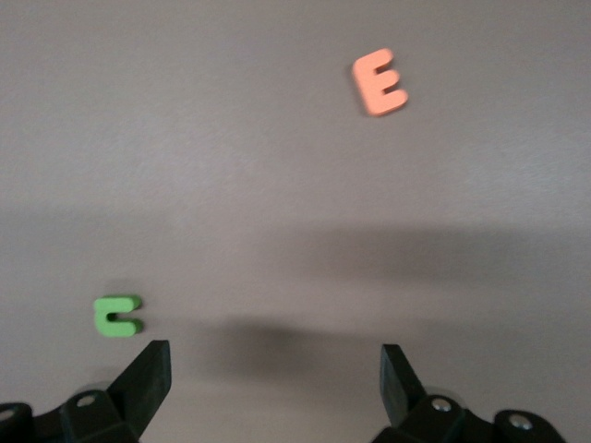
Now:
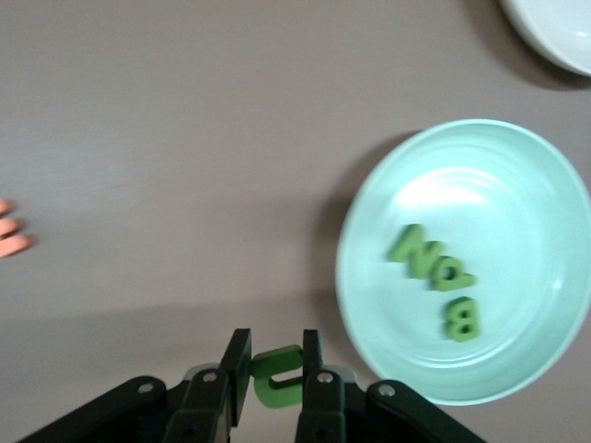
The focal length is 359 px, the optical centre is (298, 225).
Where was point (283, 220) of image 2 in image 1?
out of view
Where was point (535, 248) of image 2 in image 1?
out of view
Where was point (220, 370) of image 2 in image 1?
on the gripper
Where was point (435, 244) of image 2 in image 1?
out of view
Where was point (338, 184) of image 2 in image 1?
out of view
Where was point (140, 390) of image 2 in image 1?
on the gripper
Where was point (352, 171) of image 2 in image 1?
out of view
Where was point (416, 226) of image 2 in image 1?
out of view
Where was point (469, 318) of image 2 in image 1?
out of view
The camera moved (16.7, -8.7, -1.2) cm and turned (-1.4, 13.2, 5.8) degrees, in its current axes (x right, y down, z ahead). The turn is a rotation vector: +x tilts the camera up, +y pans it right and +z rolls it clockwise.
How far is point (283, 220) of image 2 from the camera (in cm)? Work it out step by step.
Same point in image 1: out of view, so can't triangulate
Estimated depth: about 24.4 cm
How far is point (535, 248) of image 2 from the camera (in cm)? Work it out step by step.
Same point in image 1: out of view, so can't triangulate
Estimated depth: about 27.5 cm
